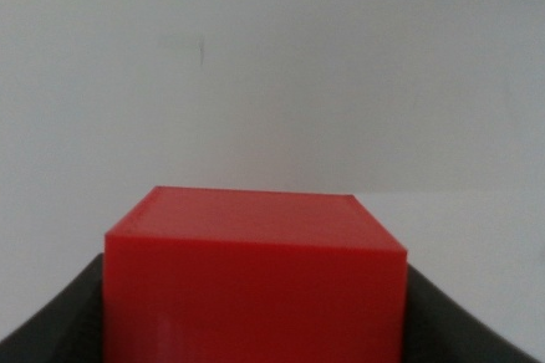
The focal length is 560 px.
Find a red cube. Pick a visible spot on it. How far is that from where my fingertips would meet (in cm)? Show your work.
Where the fingertips would meet: pixel (241, 303), depth ≈ 11.9 cm
Red cube: pixel (255, 277), depth ≈ 9.3 cm
Ahead = object depth − fingertip depth = 9.3 − 11.9 = -2.6 cm
Right of the fingertips ≈ 0.1 cm
Down from the fingertips ≈ -1.1 cm
Distance = √(ahead² + right² + down²) = √((-2.6)² + 0.1² + (-1.1)²) = 2.8 cm
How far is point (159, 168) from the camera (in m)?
0.182
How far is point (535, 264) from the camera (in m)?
0.186
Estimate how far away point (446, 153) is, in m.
0.184
